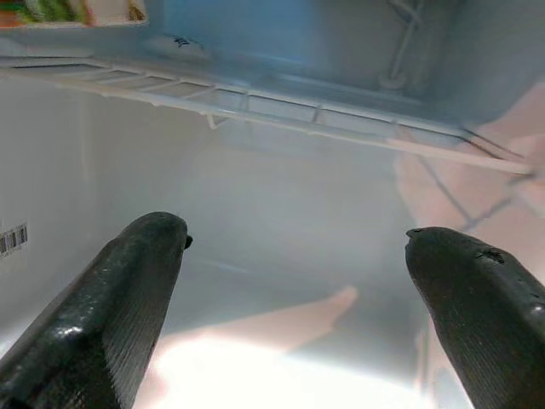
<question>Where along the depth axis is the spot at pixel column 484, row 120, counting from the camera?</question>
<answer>244 millimetres.</answer>
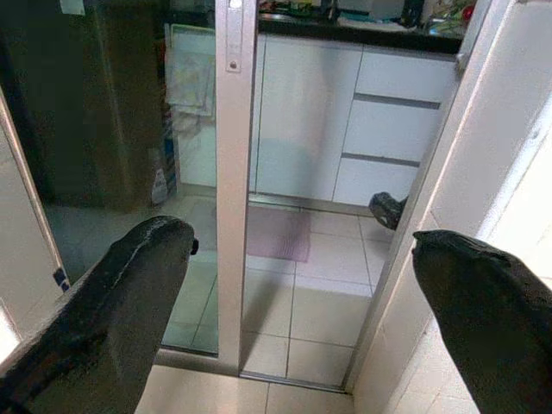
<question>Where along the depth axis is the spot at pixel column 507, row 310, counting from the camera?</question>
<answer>67 millimetres.</answer>
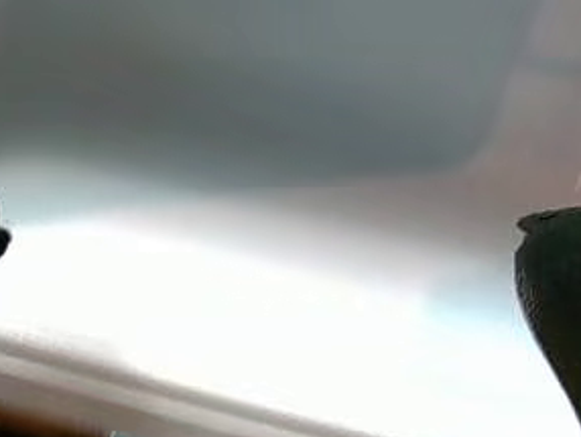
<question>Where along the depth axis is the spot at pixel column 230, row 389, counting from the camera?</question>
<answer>286 millimetres.</answer>
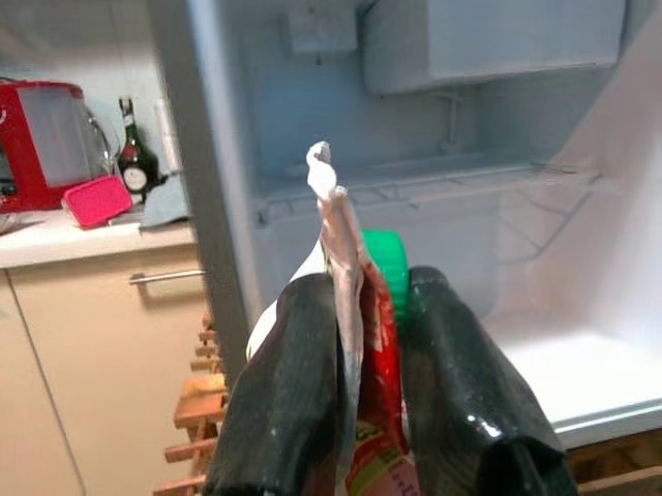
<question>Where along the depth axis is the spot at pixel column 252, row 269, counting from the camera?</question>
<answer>269 millimetres.</answer>
